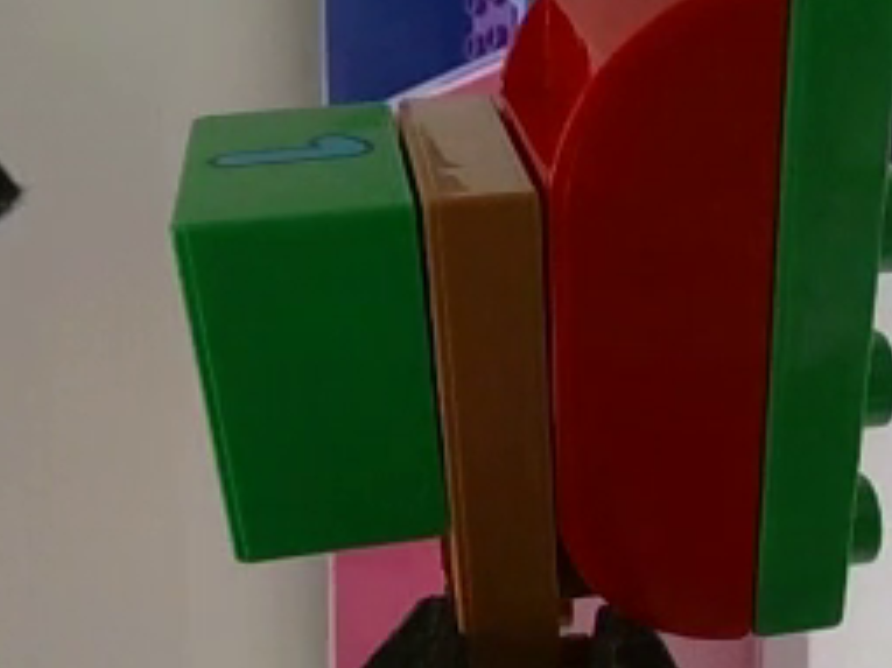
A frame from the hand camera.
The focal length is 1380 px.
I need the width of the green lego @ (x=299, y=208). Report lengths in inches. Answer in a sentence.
I'd put it at 0.7 in.
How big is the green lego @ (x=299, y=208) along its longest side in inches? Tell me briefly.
Around 1.6 in long.
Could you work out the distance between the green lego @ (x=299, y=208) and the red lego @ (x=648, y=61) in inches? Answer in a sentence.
They're about 1.2 in apart.
